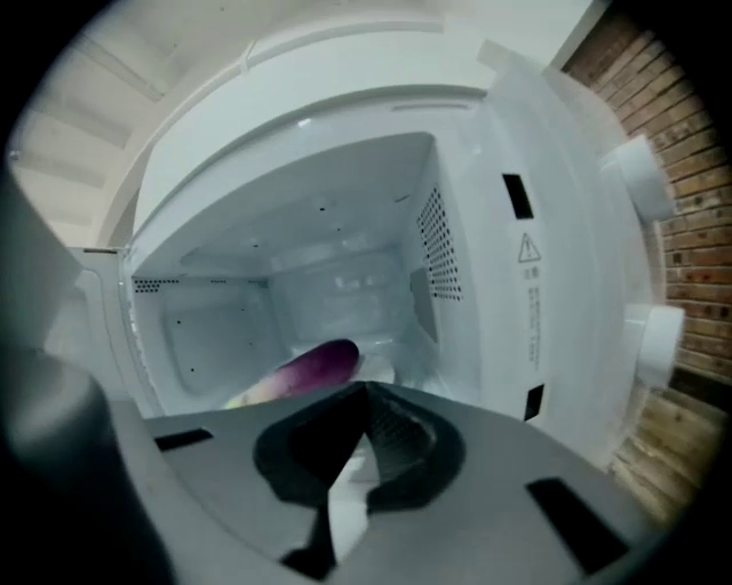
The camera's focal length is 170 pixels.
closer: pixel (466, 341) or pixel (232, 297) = Pixel (466, 341).
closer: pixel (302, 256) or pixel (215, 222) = Pixel (215, 222).
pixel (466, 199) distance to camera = 65 mm.
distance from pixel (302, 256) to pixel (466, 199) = 269 mm.
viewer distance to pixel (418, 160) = 76 mm.
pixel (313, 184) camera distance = 84 mm.
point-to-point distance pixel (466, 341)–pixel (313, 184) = 125 mm.
